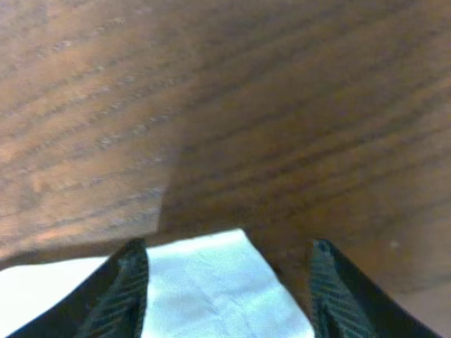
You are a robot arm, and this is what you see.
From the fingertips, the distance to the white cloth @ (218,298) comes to 15 millimetres.
